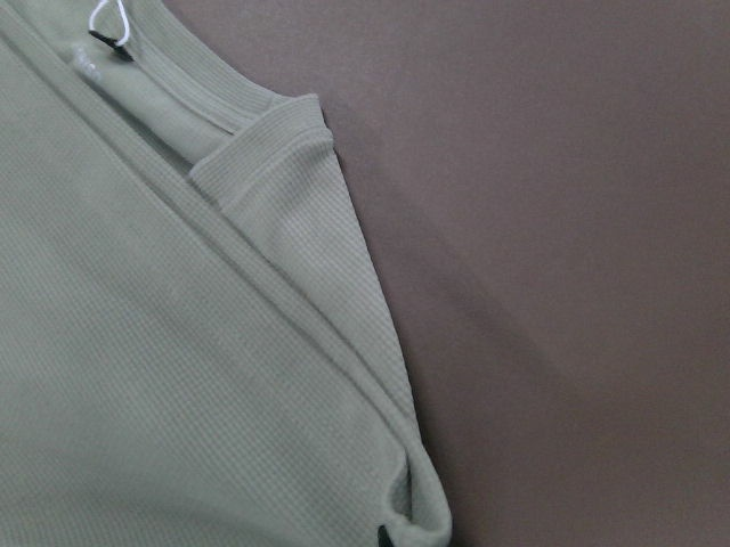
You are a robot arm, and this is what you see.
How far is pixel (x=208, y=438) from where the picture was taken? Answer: 18.5 centimetres
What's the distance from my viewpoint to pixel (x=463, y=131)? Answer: 20.9 centimetres
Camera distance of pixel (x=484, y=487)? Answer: 18.6 centimetres
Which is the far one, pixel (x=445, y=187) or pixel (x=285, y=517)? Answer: Pixel (x=445, y=187)
